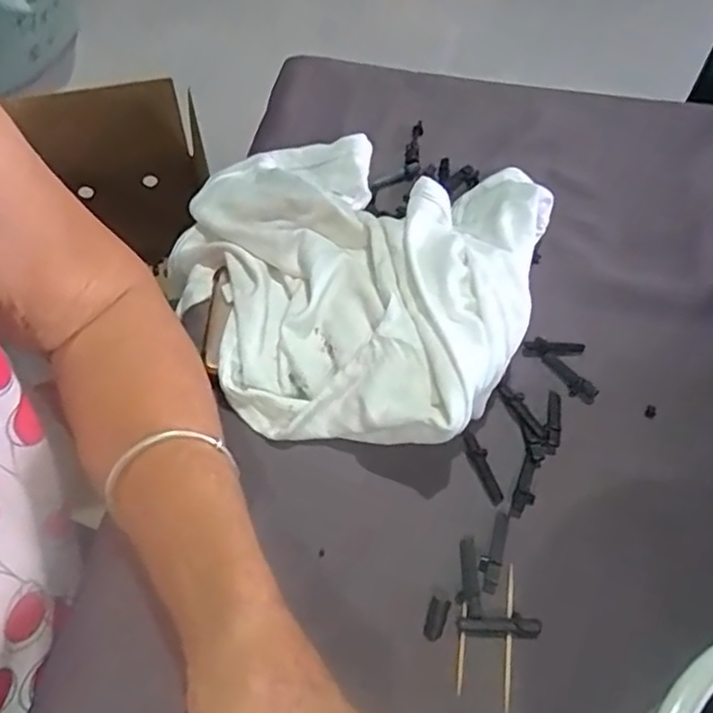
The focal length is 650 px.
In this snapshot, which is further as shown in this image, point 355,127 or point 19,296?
point 355,127

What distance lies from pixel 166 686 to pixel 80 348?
0.154 meters

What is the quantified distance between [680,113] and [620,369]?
241 mm

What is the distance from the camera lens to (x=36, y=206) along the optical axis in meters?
0.271

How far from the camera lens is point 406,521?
1.030 ft

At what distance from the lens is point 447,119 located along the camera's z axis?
1.568 ft

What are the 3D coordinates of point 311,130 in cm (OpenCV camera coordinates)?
(-3.2, -16.1, 46.4)

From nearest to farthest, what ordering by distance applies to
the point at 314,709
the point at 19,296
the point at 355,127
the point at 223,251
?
the point at 314,709
the point at 19,296
the point at 223,251
the point at 355,127

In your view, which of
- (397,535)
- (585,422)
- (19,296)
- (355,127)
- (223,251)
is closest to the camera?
(19,296)

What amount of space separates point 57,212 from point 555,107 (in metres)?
0.370

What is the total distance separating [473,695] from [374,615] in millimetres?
52

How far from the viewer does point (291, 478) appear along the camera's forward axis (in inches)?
12.75

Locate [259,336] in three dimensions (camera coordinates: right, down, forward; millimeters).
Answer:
(-52, -11, 350)

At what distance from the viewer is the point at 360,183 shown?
42.6 cm

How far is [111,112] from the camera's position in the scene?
2.927ft

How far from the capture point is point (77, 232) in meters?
0.301

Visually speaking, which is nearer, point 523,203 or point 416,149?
point 523,203

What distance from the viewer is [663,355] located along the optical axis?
36.8 cm

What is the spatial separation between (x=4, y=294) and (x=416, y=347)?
0.594 feet

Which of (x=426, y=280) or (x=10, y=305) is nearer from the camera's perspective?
(x=10, y=305)

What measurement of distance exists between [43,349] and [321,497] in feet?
0.492

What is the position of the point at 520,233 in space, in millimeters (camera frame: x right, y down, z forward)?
(91, -68, 362)

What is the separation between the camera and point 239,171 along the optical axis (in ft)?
1.428
